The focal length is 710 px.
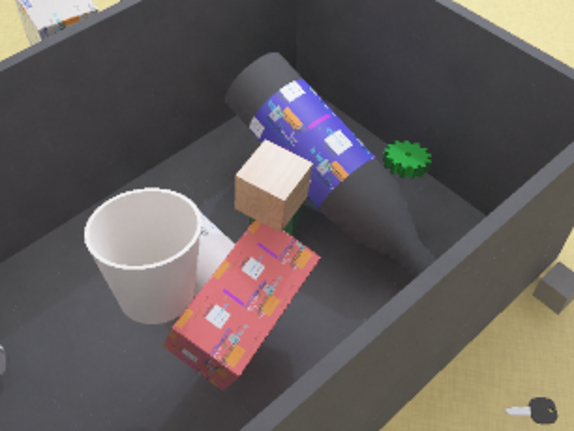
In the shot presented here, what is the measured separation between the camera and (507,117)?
0.677 metres

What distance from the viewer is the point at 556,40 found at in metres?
0.969

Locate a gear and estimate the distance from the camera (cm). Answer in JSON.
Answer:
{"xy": [407, 160], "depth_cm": 70.1}

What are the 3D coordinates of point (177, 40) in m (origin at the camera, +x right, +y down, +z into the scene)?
(-0.112, -0.180, 0.728)

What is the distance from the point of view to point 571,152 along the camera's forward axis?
546 mm

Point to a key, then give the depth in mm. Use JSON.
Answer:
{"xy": [537, 411], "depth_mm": 647}

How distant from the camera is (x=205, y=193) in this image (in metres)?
0.802

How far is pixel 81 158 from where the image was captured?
2.410 feet

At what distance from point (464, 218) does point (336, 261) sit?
15.2 cm

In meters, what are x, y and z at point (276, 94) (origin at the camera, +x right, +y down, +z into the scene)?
(-0.010, -0.119, 0.702)

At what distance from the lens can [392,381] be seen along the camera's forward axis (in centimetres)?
55.9

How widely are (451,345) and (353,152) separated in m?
0.202

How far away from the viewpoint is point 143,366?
67.4 centimetres

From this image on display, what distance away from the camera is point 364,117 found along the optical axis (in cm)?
85.1

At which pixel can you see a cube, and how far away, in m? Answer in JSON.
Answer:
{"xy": [272, 186], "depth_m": 0.566}
